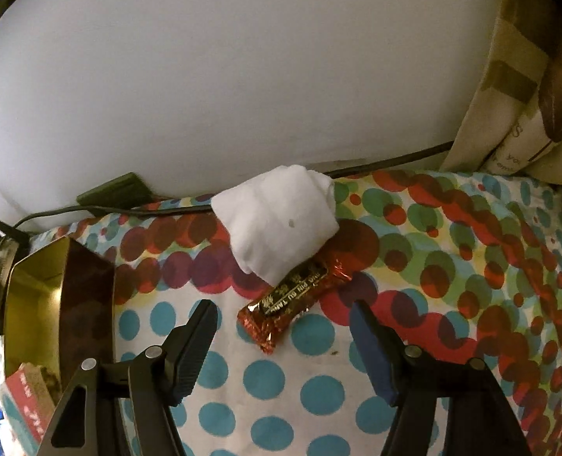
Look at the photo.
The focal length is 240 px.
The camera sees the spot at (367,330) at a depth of 0.08 m.
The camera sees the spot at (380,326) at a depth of 0.08 m.
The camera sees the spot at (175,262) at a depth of 0.16 m.
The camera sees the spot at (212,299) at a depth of 0.14 m.
